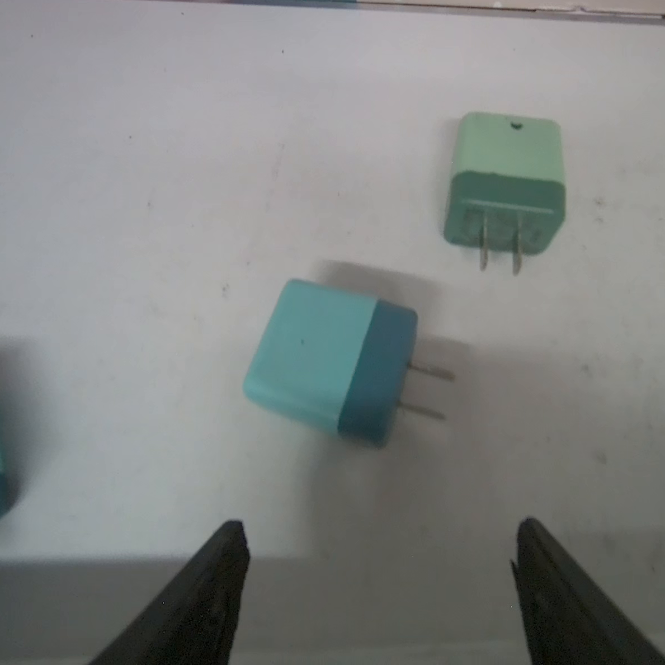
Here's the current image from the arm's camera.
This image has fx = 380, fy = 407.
How far do the fingertips need to slide left or right to match up with the plug near (506, 183)?
4.7 cm to the right.
How far should I advance the hand so its fingertips are level with the plug near (506, 183)?
8.0 cm.
